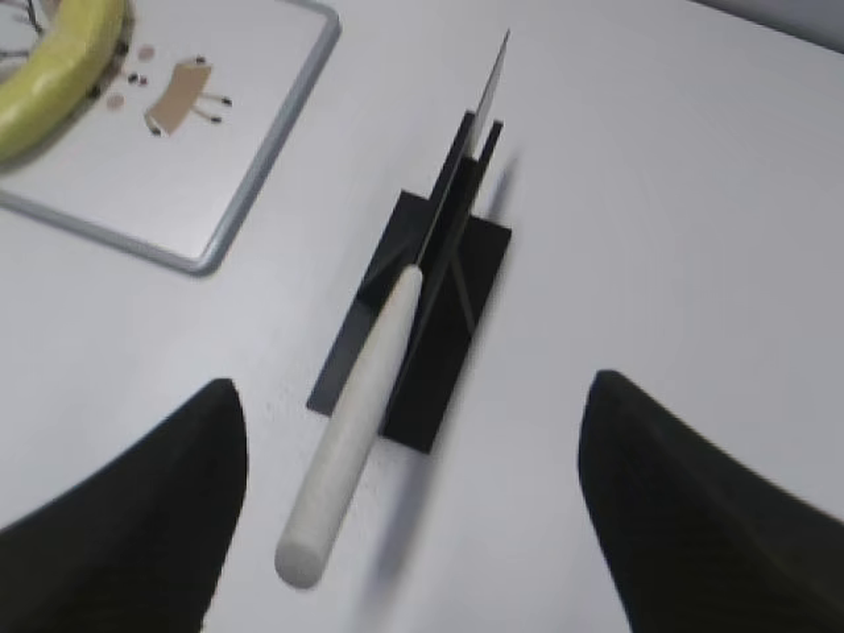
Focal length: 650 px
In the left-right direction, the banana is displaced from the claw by 21.3 centimetres left.
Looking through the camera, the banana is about 41.0 centimetres away.
